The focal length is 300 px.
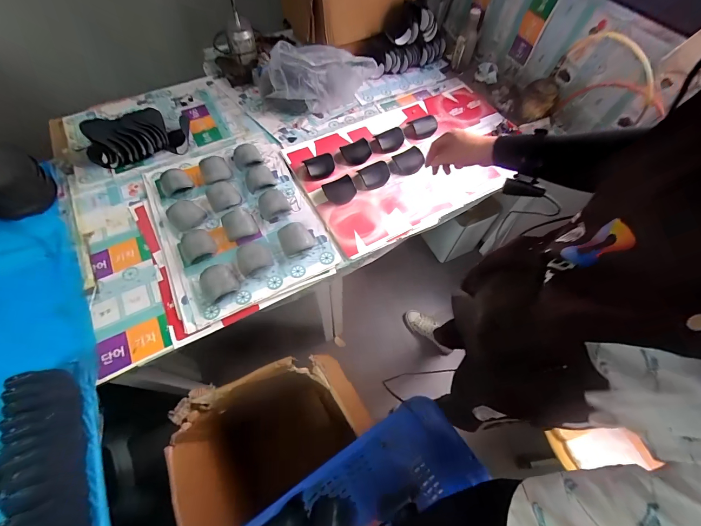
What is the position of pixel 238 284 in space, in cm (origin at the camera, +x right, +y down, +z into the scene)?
(-28.0, 5.3, 75.7)

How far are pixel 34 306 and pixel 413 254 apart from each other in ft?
4.69

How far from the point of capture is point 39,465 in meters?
0.53

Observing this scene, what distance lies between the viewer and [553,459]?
126.0 cm

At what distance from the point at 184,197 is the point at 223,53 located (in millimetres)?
802

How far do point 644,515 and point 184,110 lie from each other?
1.48 m

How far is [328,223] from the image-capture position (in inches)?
35.12

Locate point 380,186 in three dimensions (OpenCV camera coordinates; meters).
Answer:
(0.093, -0.236, 0.944)

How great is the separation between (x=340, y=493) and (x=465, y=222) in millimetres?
1155

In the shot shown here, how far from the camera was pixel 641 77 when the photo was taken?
93.6cm

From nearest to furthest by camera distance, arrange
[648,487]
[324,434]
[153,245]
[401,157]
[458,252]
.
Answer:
[648,487] → [153,245] → [401,157] → [324,434] → [458,252]

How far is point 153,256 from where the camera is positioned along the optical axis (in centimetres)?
82.8

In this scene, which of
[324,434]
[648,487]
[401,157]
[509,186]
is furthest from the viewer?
[324,434]

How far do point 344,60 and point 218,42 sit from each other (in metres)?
0.61

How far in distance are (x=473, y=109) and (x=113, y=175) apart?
131.2cm

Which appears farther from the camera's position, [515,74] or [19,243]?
[515,74]

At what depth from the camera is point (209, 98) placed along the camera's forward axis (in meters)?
1.22

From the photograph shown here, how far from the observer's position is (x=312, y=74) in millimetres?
1007

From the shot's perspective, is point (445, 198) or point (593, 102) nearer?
point (445, 198)

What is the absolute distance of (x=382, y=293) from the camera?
5.423ft

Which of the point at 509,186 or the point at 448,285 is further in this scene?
the point at 448,285

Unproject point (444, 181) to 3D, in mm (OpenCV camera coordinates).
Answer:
(291, -251, 935)

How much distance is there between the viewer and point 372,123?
1.09 m
